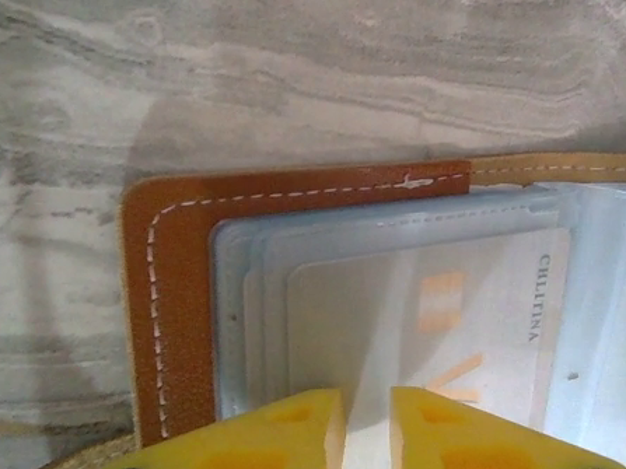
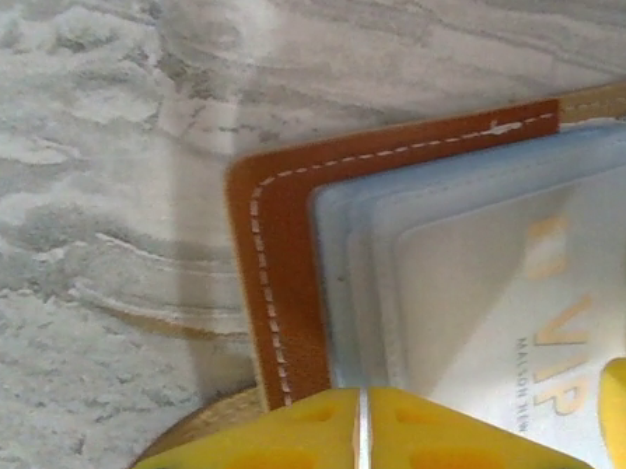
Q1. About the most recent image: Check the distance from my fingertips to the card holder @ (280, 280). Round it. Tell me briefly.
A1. Approximately 3 centimetres.

